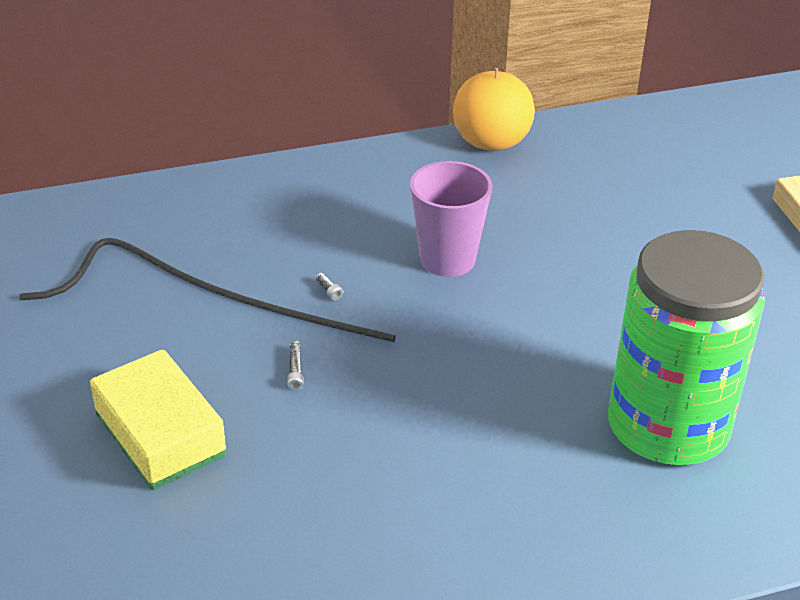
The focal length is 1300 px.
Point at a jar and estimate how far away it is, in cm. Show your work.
Location: (685, 346)
Edge pixels: (654, 460), (711, 232)
Size in pixels = sqrt((711 - 654)**2 + (460 - 232)**2) = 235 px
True size ~ 16.5 cm
Depth = focal length * true size / size in pixels = 1300 * 16.5 / 235 = 91.3 cm
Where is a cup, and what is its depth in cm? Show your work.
Location: (449, 225)
Edge pixels: (451, 161), (451, 276)
Size in pixels = 276 - 161 = 115 px
True size ~ 9.5 cm
Depth = focal length * true size / size in pixels = 1300 * 9.5 / 115 = 107.4 cm
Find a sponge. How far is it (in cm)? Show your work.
Location: (158, 419)
Edge pixels: (119, 446), (196, 390)
Size in pixels = sqrt((196 - 119)**2 + (446 - 390)**2) = 95 px
True size ~ 6.7 cm
Depth = focal length * true size / size in pixels = 1300 * 6.7 / 95 = 91.7 cm
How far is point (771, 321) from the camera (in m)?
1.044
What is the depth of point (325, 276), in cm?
106.7
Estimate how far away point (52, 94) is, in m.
3.087
